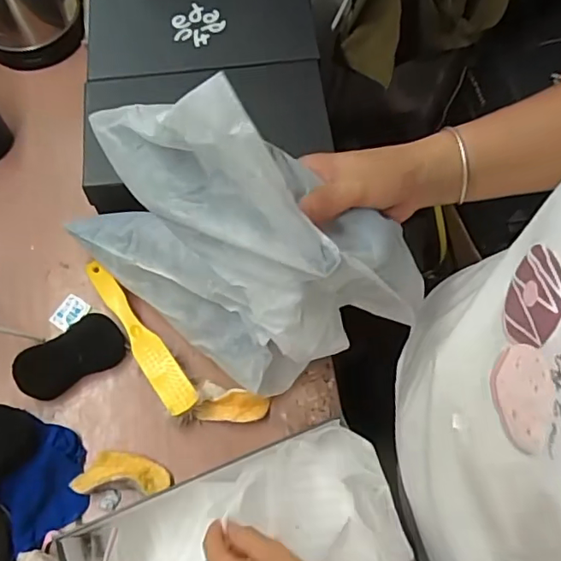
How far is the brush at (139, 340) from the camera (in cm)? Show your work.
Edge pixels: (89, 262), (191, 415)
Real size parallel to the image plane ≈ 21.5 cm
Apparent size = √((191 - 89)² + (415 - 262)²) = 184 px
Focal length ≈ 520 px
Depth = focal length · real size / apparent size = 520 · 21.5 / 184 = 60.8 cm
